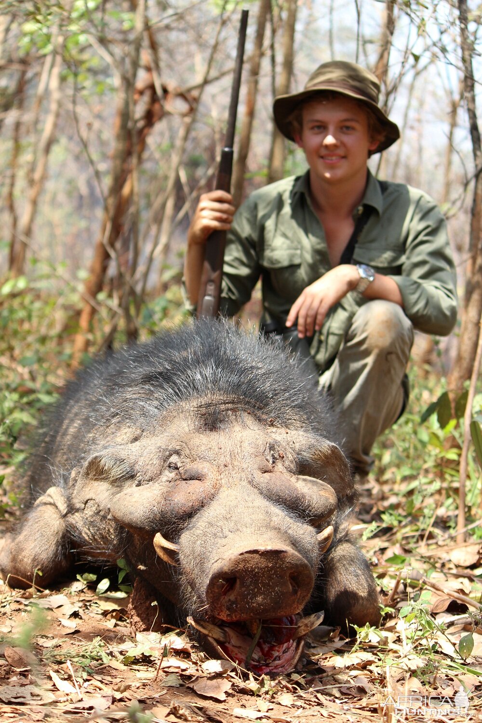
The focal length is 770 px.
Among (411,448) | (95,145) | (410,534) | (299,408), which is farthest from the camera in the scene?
(95,145)

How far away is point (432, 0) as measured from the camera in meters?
3.80

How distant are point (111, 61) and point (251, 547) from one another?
18.8 ft

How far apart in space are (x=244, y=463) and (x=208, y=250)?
6.03ft

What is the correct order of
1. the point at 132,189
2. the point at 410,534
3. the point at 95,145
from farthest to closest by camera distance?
the point at 95,145
the point at 132,189
the point at 410,534

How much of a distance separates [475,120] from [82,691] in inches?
133

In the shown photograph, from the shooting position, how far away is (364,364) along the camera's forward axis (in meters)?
4.11

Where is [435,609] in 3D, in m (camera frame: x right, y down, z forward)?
(0.77, 0.98, 3.04)

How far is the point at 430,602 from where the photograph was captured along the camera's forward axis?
120 inches

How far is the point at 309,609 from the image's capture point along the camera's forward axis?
298 centimetres

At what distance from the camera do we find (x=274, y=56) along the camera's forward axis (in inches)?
222

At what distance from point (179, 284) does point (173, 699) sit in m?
7.13

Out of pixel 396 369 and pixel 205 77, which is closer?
pixel 396 369

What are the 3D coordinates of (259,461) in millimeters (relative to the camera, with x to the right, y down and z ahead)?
(62, 347, 2660)

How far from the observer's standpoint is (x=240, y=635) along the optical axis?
246 centimetres

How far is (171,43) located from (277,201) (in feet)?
15.9

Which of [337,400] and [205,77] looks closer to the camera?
[337,400]

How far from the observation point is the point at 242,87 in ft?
28.7

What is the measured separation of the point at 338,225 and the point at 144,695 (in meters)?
3.03

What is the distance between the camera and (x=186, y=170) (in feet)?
34.0

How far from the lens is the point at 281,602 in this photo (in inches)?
87.2

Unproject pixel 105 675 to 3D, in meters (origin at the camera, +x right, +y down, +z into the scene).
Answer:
(-0.41, 0.96, 2.35)

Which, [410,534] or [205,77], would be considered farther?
[205,77]
